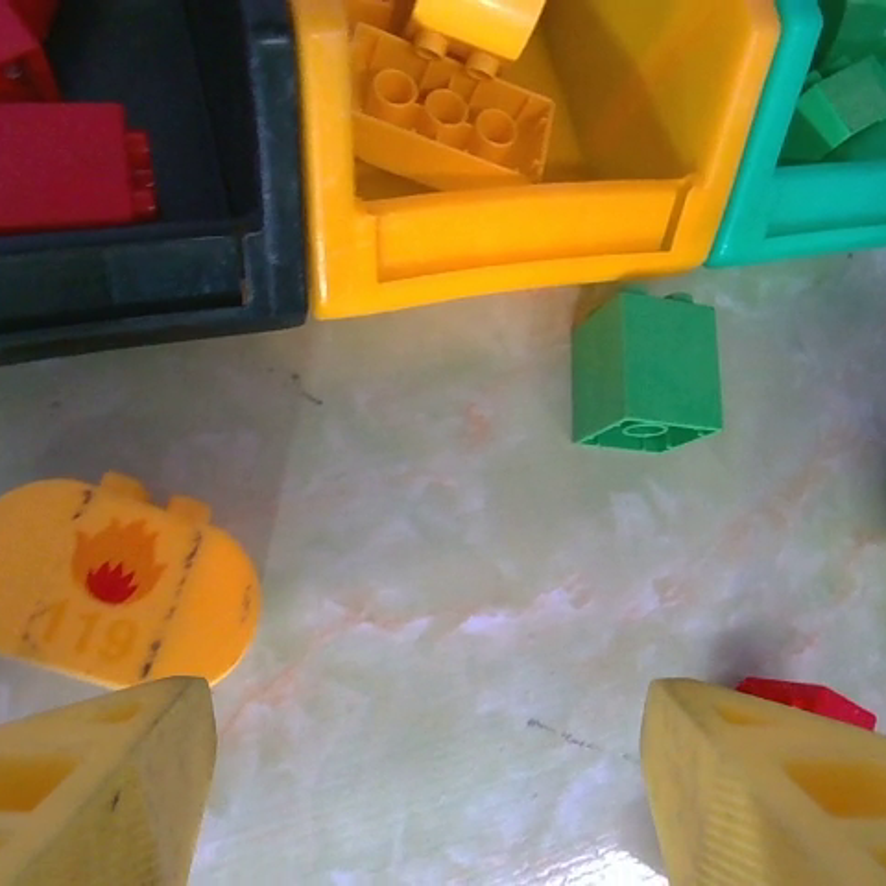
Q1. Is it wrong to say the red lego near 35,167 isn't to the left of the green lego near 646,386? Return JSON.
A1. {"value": "yes"}

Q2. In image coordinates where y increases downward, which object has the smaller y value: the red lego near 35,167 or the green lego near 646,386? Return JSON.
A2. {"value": "the red lego"}

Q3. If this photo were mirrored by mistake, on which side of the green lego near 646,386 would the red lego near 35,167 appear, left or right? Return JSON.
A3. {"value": "right"}

